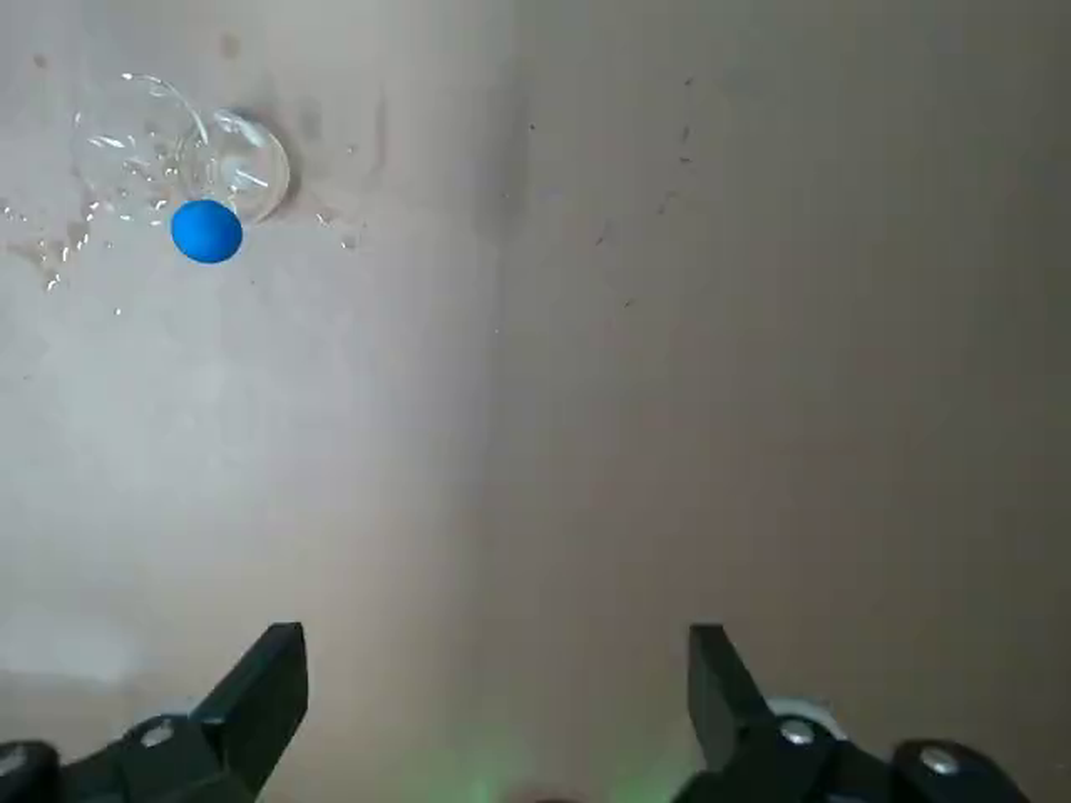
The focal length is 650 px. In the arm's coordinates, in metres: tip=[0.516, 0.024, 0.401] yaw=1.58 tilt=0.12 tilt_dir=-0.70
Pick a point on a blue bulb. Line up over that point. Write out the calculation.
Blue bulb: at (206, 230)
Going straight down, the gripper lands at: (565, 372)
Offset right in the picture ≈ -0.178 m
Offset up in the picture ≈ 0.107 m
Picture right, in the arm's axes = (cos(yaw), sin(yaw)) = (cos(1.58), sin(1.58)) = (-0.009, 1.000)
Picture up, in the arm's axes = (-sin(yaw), cos(yaw)) = (-1.000, -0.009)
Move = offset right · picture right + offset up · picture up = -0.178 · (-0.009, 1.000) + 0.107 · (-1.000, -0.009) = (-0.105, -0.179) m
Target = tip + move = (0.516, 0.024) + (-0.105, -0.179) = (0.411, -0.155) m
Length of the move = √((-0.105)² + (-0.179)²) = 0.208 m
Lined up before moving (within 0.02 m)? 0.208 ≥ 0.02, so no
